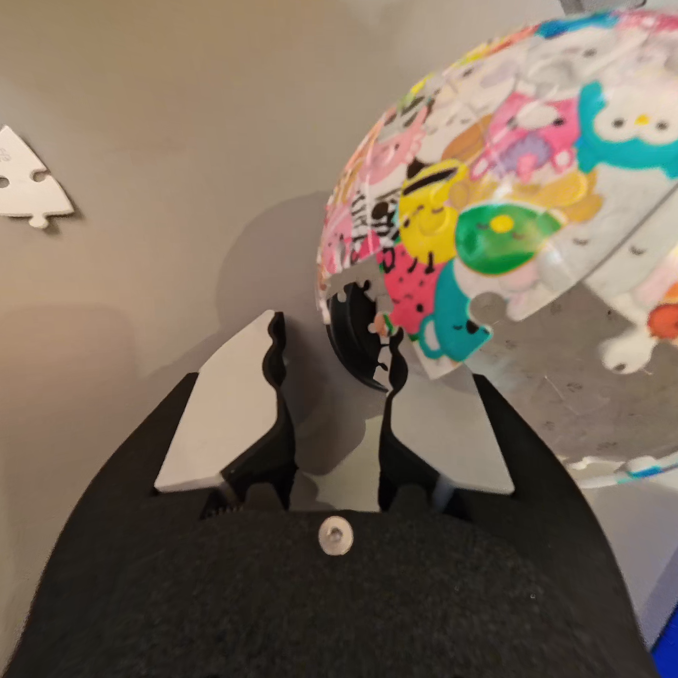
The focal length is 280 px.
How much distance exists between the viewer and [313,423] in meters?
0.152

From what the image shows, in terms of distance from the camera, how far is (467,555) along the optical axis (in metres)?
0.047

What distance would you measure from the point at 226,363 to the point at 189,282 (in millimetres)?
68

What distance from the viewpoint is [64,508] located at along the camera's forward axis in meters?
0.119

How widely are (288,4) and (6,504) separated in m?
0.282

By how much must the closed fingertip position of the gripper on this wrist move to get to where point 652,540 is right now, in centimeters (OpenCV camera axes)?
(23.8, 16.3, 7.3)

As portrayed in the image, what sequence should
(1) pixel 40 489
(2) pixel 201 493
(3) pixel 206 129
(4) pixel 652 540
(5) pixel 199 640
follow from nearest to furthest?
(5) pixel 199 640, (2) pixel 201 493, (1) pixel 40 489, (3) pixel 206 129, (4) pixel 652 540

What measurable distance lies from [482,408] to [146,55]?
8.53 inches

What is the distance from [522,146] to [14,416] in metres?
0.188

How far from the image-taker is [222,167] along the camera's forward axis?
0.147 m

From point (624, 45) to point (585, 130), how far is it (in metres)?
0.015

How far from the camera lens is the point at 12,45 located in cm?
12.4

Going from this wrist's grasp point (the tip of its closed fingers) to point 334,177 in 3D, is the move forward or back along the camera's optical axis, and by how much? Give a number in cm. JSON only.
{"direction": "forward", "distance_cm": 2.2}

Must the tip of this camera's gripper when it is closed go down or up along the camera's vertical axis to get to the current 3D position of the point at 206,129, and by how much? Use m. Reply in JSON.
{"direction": "up", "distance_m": 0.097}

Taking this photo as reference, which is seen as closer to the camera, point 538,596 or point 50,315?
point 538,596

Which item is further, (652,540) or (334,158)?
(652,540)

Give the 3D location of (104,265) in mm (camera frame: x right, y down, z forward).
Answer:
(-106, -33, 129)

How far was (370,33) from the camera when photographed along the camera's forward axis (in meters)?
0.177

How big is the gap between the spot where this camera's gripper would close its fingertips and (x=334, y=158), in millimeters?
97

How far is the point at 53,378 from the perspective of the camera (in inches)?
4.76

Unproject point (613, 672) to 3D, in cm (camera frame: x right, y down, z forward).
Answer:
(3.6, 4.4, 3.8)

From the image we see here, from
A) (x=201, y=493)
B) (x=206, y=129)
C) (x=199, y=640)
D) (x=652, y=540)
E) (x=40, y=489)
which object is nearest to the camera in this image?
(x=199, y=640)

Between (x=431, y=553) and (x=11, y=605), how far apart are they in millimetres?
172

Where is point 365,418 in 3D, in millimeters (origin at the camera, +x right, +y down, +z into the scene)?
(15, 45, 160)

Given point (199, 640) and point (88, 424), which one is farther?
point (88, 424)

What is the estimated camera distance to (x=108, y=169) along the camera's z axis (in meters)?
0.132

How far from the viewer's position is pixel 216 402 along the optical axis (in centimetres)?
7.9
